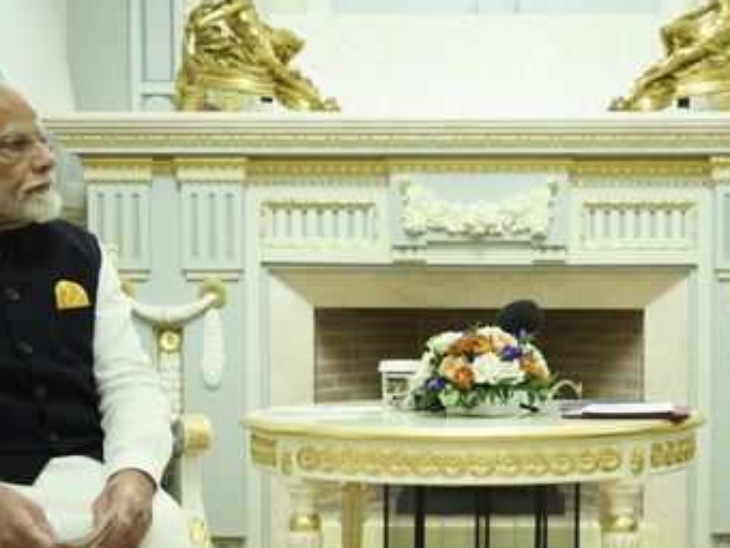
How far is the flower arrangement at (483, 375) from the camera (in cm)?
237.9
